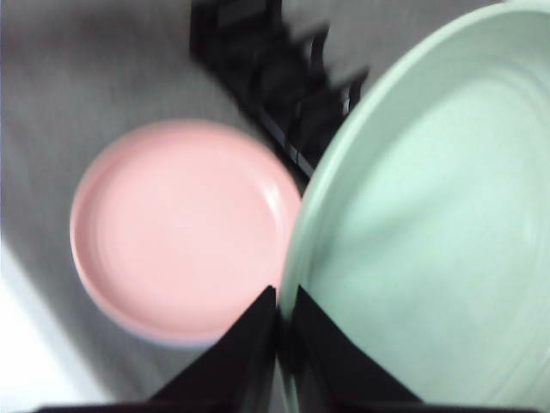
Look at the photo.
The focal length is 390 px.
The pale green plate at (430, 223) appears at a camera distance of 170 millimetres.
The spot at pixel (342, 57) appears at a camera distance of 512 millimetres.
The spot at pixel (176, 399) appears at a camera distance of 67 millimetres.
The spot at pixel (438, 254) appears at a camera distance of 178 millimetres.
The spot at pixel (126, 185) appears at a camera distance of 364 millimetres.
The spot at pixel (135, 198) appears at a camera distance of 366 millimetres.
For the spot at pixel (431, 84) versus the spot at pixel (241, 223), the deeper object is the spot at pixel (241, 223).
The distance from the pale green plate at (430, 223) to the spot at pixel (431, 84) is 59 millimetres.
